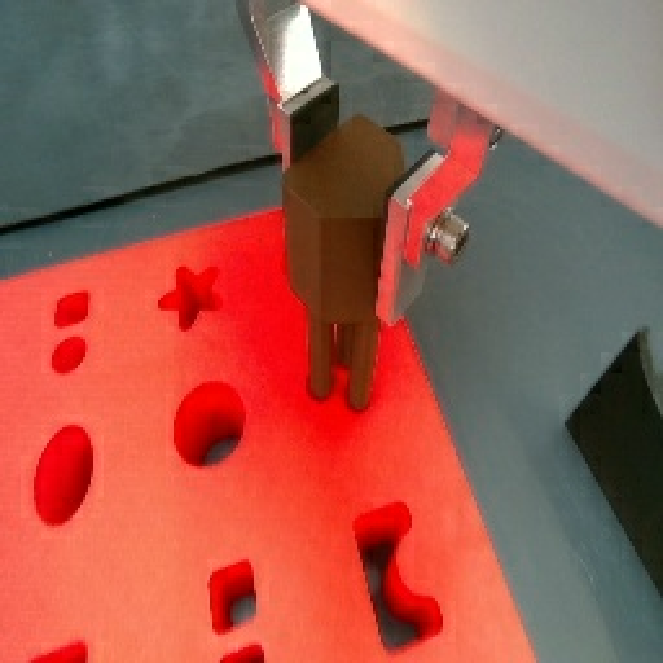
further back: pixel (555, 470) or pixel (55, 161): Pixel (55, 161).
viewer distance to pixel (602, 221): 342 mm.
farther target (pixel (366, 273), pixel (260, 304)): Pixel (260, 304).
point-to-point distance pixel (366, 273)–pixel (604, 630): 196 mm.
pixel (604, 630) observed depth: 206 mm.
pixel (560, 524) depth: 230 mm.
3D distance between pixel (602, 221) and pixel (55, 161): 457 mm.
